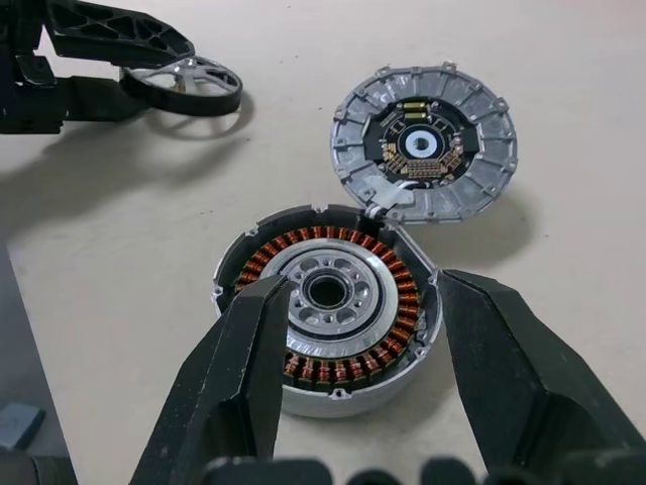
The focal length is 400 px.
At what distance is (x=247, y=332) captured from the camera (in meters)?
0.07

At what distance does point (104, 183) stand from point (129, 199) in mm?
24

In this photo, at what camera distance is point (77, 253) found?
20.3 cm

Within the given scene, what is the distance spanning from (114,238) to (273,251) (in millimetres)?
92

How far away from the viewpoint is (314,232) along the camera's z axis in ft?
0.62

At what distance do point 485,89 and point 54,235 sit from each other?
0.24 metres

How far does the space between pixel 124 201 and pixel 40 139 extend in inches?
3.67

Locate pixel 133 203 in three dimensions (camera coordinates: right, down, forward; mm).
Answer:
(-106, -23, 228)

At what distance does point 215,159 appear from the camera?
257 mm

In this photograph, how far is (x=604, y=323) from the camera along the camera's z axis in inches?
7.36

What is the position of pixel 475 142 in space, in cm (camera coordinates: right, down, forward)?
(8.0, -5.1, 20.1)

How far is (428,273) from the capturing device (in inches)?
6.81

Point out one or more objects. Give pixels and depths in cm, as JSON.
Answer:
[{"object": "motor housing", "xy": [328, 309], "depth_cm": 16.3}]

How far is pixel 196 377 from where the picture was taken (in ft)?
0.22

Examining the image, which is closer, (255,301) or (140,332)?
(255,301)

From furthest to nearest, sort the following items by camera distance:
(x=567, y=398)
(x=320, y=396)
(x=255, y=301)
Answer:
1. (x=320, y=396)
2. (x=255, y=301)
3. (x=567, y=398)

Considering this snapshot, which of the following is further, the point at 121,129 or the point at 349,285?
the point at 121,129

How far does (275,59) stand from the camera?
35.1 centimetres
